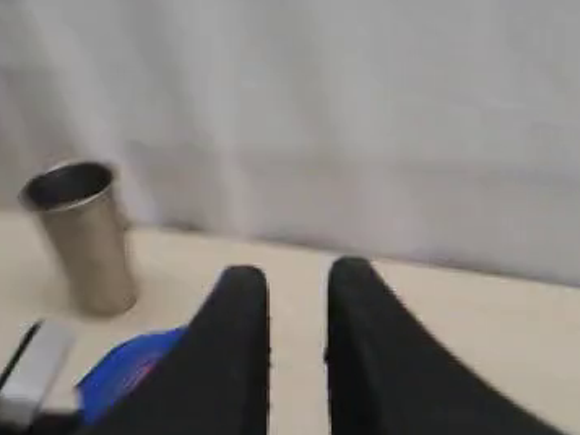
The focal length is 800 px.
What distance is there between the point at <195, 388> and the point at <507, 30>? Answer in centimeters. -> Looks like 61.2 centimeters.
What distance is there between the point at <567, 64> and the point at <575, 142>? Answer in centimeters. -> Looks like 7.3 centimeters.
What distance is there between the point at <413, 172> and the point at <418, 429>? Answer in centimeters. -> Looks like 69.5 centimeters.
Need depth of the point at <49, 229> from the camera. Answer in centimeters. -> I'd estimate 73.8 centimeters.
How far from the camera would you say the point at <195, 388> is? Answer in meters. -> It's 0.082 meters away.
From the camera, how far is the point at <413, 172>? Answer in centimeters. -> It's about 75.8 centimeters away.
